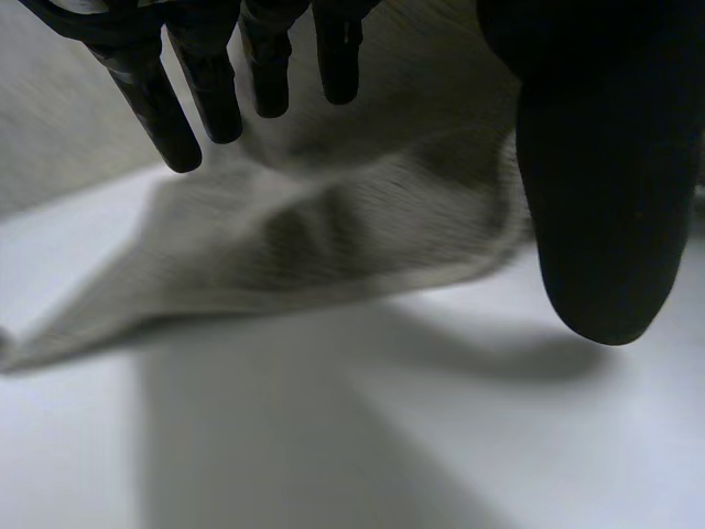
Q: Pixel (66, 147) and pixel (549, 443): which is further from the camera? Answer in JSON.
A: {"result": "pixel (66, 147)"}
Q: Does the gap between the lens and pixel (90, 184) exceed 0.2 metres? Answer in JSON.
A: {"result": true}
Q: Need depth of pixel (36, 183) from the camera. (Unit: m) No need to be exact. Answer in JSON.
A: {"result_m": 0.51}
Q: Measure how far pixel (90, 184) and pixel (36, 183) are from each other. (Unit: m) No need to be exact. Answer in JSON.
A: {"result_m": 0.06}
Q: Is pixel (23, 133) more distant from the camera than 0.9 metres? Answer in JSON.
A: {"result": false}
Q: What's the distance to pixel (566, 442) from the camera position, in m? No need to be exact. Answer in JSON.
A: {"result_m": 0.23}
